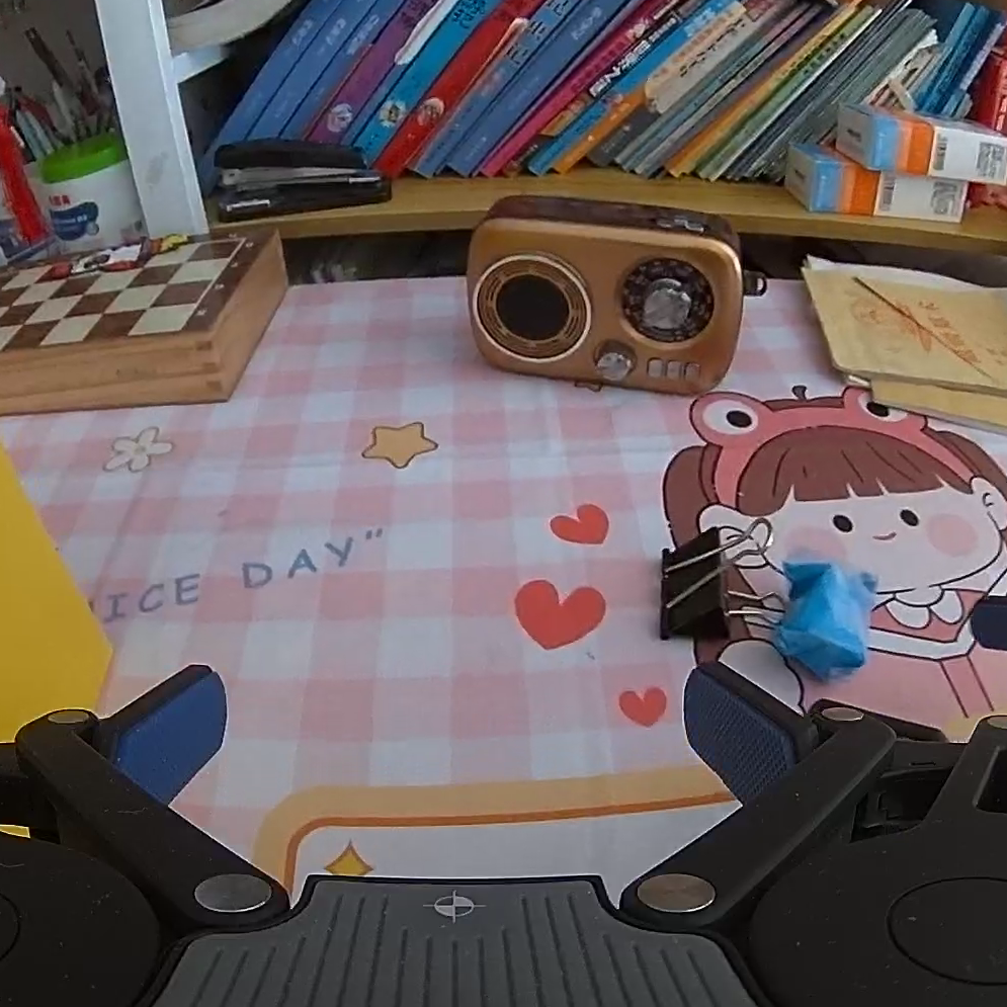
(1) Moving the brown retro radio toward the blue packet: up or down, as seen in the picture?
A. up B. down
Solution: B. down
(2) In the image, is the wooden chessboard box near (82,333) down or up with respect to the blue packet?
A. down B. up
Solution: B. up
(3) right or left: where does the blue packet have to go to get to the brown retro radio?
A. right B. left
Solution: B. left
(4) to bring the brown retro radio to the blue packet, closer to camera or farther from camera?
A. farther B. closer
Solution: B. closer
